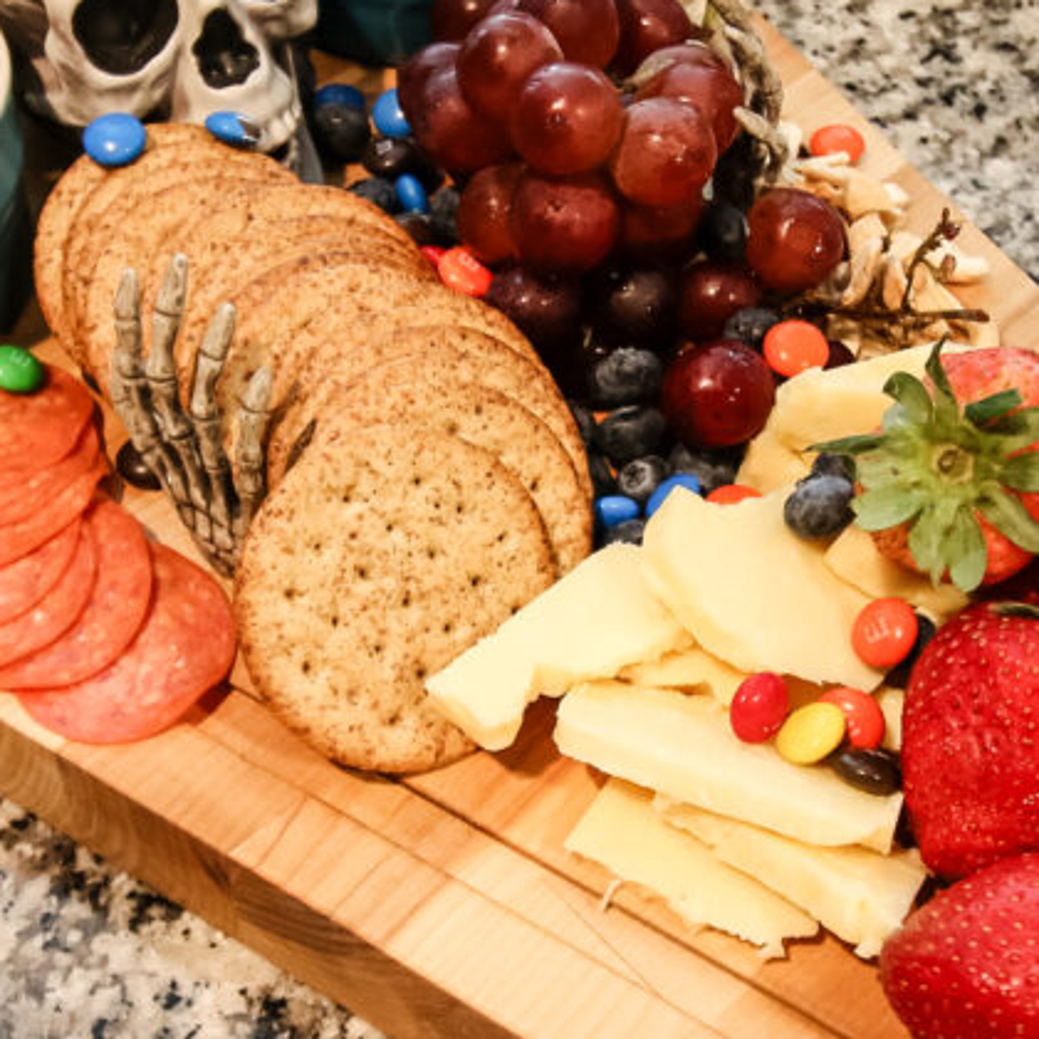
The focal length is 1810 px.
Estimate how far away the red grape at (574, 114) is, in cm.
36.0
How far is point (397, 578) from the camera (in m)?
0.343
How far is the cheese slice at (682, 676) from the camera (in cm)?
34.0
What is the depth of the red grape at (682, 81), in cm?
38.0
